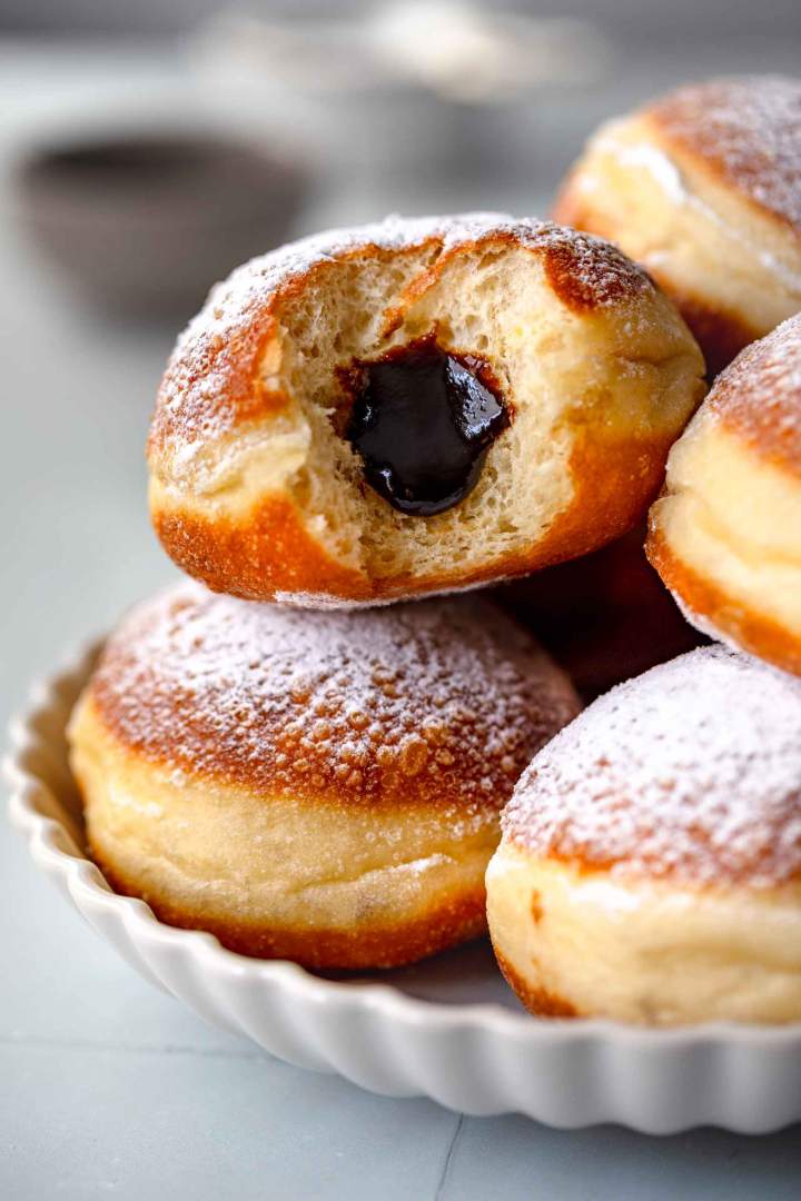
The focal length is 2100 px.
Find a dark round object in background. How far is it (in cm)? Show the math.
Pixel: (156, 214)
Opposite edges: (25, 224), (300, 205)
Size in the image = sqrt((300 - 25)^2 + (224 - 205)^2) = 276 px
True size: about 8.9 cm
Depth = focal length * true size / size in the image = 2100 * 8.9 / 276 = 67.7 cm
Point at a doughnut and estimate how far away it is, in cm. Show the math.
Pixel: (418, 410)
Opposite edges: (154, 474), (696, 348)
Size in the image = sqrt((696 - 154)^2 + (474 - 348)^2) = 556 px
True size: about 8.4 cm
Depth = focal length * true size / size in the image = 2100 * 8.4 / 556 = 31.7 cm
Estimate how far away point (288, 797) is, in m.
0.314
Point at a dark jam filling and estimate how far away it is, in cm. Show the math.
Pixel: (424, 425)
Opposite edges: (419, 514), (428, 336)
Size in the image = sqrt((428 - 419)^2 + (514 - 336)^2) = 178 px
True size: about 2.7 cm
Depth = focal length * true size / size in the image = 2100 * 2.7 / 178 = 31.9 cm
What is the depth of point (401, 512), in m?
0.317
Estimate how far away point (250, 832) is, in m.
0.314
